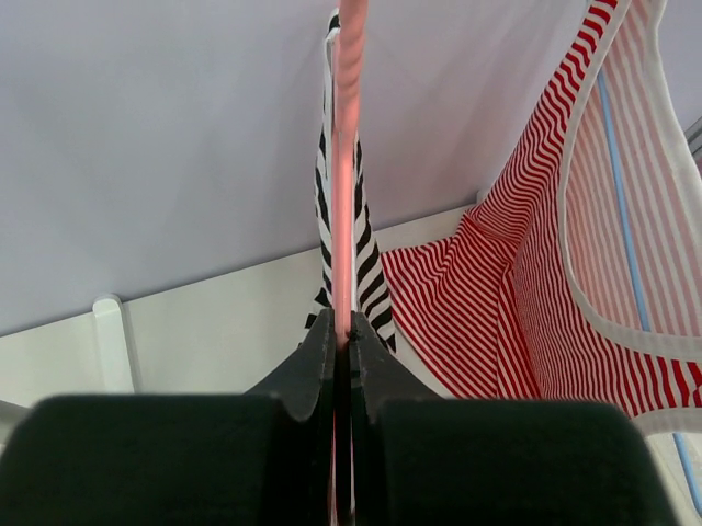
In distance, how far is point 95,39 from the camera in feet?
0.86

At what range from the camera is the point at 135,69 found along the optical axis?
0.29m

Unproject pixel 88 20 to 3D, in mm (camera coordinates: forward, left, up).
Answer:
(251, 157, 147)

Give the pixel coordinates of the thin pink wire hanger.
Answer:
(349, 164)

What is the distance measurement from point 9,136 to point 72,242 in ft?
0.46

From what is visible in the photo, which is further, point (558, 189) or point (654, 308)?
point (558, 189)

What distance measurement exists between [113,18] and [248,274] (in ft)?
1.16

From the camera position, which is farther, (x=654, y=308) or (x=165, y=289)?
(x=165, y=289)

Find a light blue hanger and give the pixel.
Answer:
(614, 153)

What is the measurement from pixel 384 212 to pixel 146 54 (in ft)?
1.16

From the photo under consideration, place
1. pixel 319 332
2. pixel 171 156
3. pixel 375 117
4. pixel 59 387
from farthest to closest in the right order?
pixel 59 387
pixel 375 117
pixel 171 156
pixel 319 332

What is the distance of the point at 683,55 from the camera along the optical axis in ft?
1.64

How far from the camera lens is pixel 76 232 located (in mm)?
408

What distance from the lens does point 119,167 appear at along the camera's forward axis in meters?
0.36

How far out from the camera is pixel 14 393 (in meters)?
0.49

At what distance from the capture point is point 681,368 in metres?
0.22

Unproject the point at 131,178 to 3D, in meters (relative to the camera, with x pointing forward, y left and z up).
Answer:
(0.371, 0.194, 0.078)

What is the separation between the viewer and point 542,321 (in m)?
0.41

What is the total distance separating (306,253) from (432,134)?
0.23 metres
